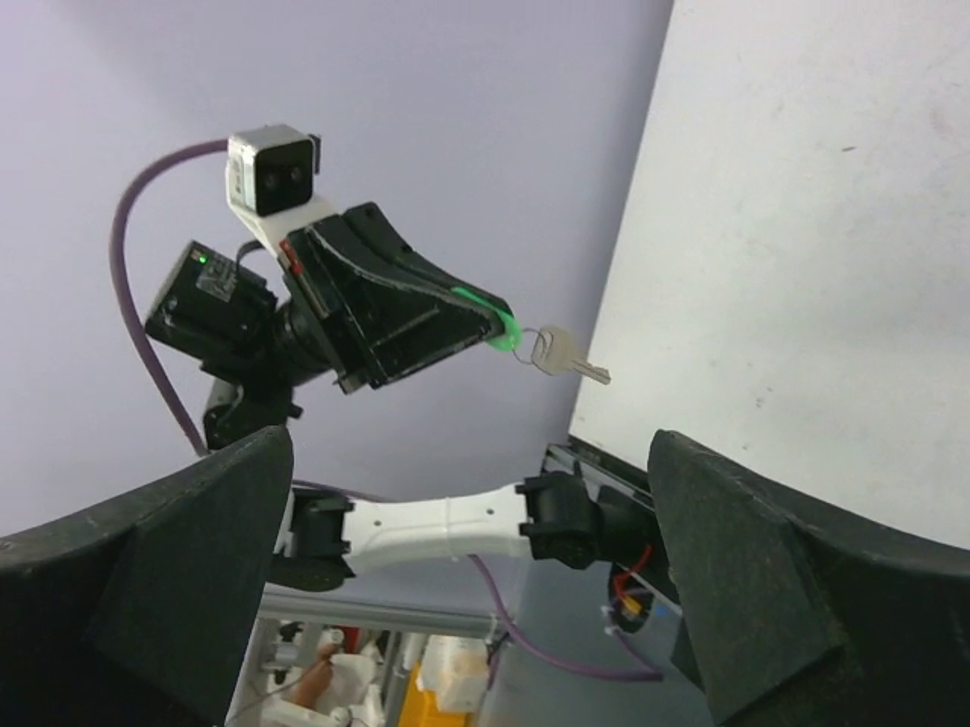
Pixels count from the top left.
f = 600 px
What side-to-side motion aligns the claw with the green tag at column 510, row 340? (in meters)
right by 0.017
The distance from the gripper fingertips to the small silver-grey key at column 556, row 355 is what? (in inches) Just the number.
6.5
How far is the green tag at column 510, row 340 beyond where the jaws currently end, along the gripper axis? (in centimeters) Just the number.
12.3
